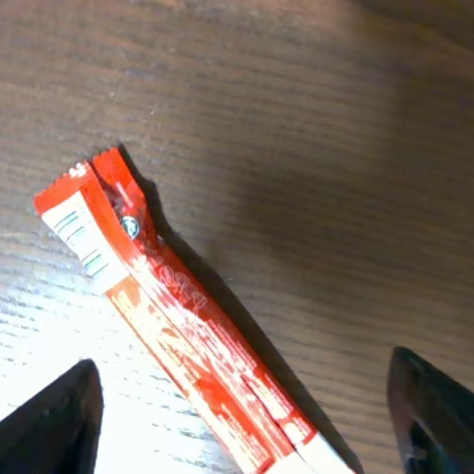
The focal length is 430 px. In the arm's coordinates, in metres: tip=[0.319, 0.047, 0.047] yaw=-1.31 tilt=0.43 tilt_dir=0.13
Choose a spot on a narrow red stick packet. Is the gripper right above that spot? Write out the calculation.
Narrow red stick packet: at (90, 206)
Where the gripper would land: (225, 337)
Error right in the image ≈ -0.044 m
Error up in the image ≈ 0.044 m
Image right, in the arm's axes = (cos(yaw), sin(yaw)) = (cos(-1.31), sin(-1.31)) = (0.258, -0.966)
Image up, in the arm's axes = (-sin(yaw), cos(yaw)) = (0.966, 0.258)
Move = error right × image right + error up × image up = -0.044 × (0.258, -0.966) + 0.044 × (0.966, 0.258) = (0.031, 0.054) m
Goal = tip + move = (0.319, 0.047) + (0.031, 0.054) = (0.350, 0.101) m
Distance to move = √(0.031² + 0.054²) = 0.062 m
Lined up (within 0.02 m)? 0.062 ≥ 0.02, so no
